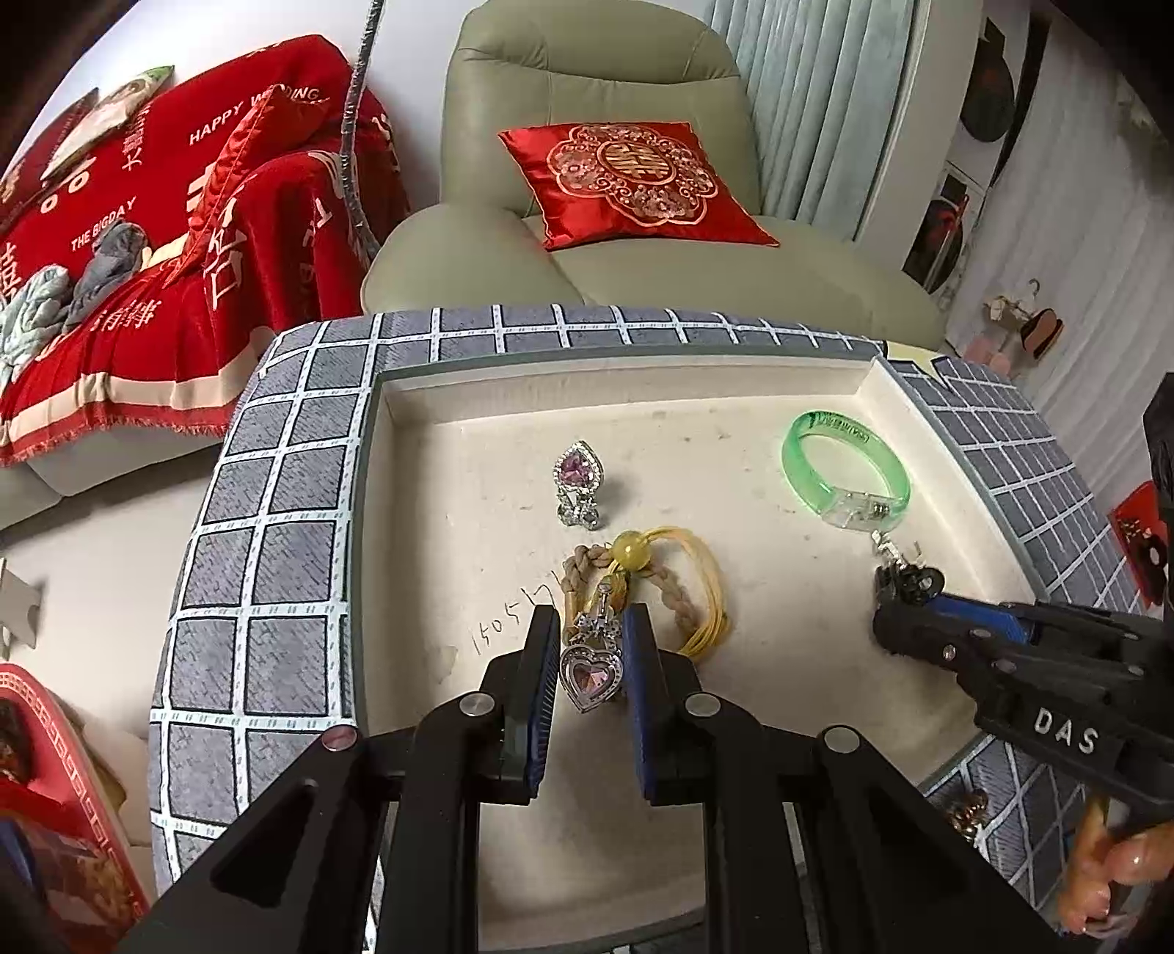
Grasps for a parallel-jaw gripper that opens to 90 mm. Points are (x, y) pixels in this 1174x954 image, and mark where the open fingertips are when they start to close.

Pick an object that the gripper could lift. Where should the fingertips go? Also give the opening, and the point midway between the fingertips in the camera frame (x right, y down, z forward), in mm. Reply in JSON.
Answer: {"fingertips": [[525, 491], [624, 504]], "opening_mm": 38, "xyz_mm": [-7, -2, 175]}

